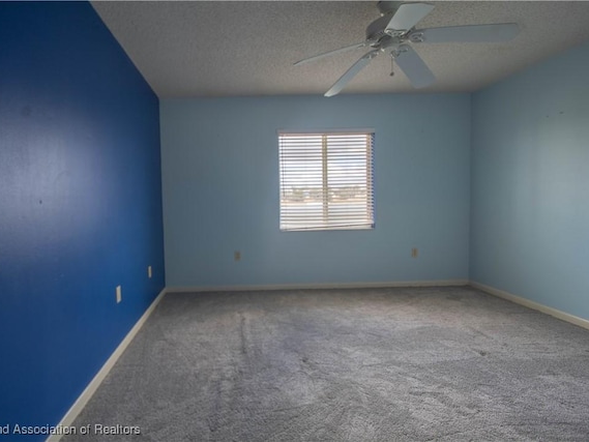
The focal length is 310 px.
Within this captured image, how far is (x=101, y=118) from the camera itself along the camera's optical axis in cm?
204

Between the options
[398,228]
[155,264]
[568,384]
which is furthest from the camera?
[398,228]

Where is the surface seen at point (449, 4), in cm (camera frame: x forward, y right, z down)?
(208, 101, -141)

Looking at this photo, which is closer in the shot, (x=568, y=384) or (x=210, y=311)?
(x=568, y=384)

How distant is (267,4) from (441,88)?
2.67 meters

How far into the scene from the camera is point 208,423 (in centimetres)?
155

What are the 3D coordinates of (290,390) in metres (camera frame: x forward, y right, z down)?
(1.83, -0.03, 0.99)

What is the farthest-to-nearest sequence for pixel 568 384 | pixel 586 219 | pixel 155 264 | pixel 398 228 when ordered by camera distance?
pixel 398 228 > pixel 155 264 > pixel 586 219 > pixel 568 384

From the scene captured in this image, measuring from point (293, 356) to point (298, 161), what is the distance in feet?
7.86

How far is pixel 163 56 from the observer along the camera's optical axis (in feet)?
8.62

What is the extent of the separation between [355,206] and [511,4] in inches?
93.5

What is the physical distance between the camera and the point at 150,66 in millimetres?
2827

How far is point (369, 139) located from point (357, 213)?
954 mm

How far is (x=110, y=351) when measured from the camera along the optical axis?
6.80 ft

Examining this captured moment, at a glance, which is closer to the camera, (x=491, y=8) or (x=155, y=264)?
(x=491, y=8)

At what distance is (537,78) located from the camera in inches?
123

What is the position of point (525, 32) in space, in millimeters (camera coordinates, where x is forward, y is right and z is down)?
(2510, 1790, -1465)

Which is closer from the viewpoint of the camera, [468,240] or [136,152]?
[136,152]

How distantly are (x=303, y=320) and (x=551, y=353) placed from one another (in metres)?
1.85

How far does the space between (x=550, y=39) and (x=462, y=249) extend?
93.7 inches

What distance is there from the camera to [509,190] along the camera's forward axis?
3.50 metres

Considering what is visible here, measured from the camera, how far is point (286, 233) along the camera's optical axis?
393 cm

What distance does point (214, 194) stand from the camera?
3834 mm
